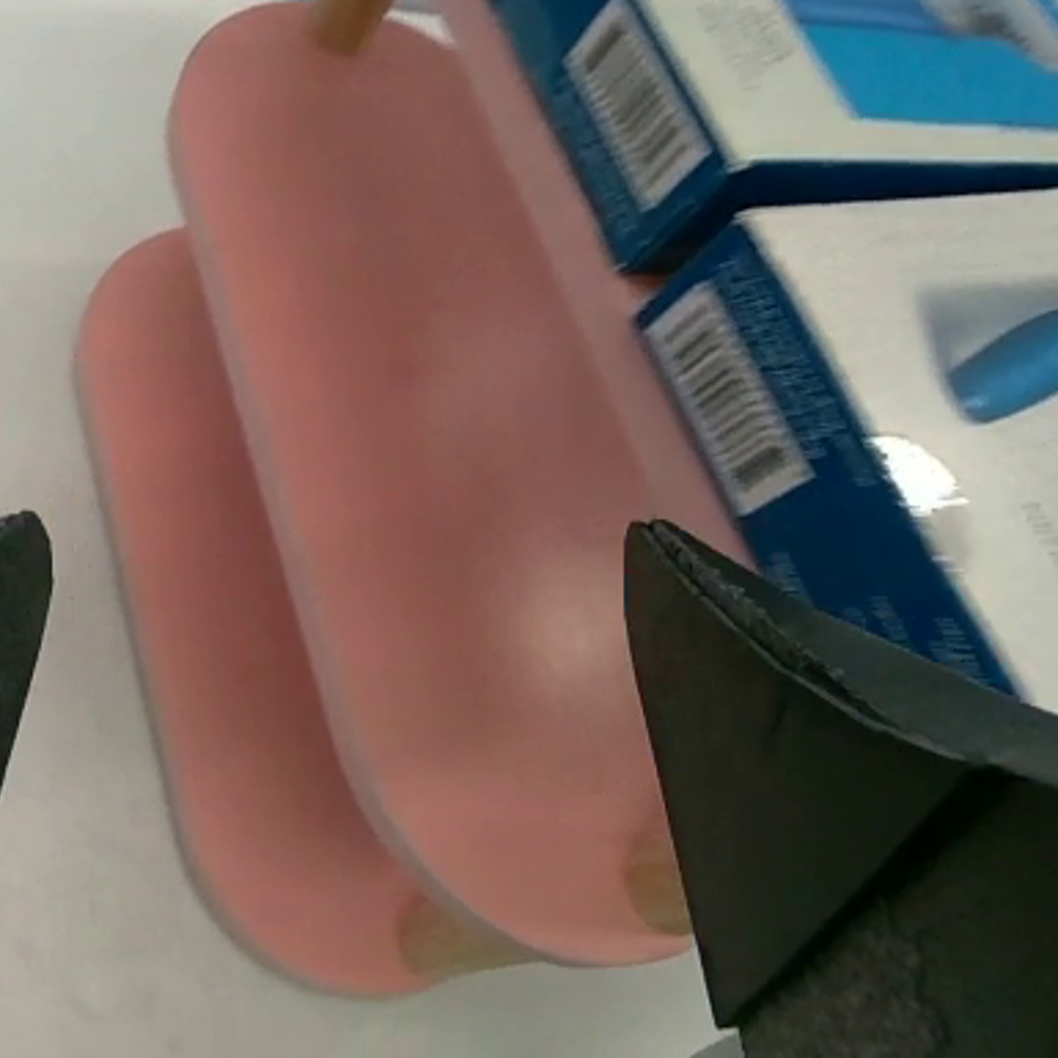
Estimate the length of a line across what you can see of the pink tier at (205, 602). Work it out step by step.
True size: about 34.4 cm
Edges: (96, 293), (342, 990)
Size in the image = sqrt((342 - 96)^2 + (990 - 293)^2) = 739 px
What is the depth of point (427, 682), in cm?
33.9
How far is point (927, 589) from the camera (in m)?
0.161
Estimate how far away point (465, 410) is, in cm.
39.8
